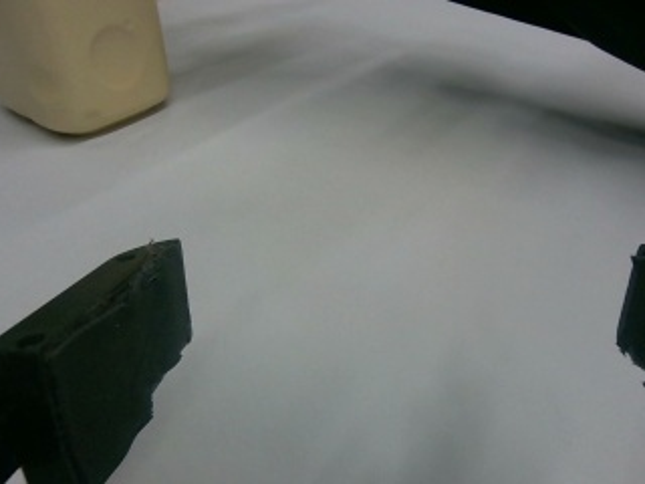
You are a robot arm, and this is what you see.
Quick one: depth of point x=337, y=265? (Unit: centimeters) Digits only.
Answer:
21
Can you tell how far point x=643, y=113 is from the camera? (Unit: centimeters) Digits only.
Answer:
36
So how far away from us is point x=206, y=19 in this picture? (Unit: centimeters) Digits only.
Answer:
43
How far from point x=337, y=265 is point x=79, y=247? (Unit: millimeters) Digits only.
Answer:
116
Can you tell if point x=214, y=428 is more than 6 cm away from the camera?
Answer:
Yep.
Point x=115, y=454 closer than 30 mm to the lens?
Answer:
Nope.
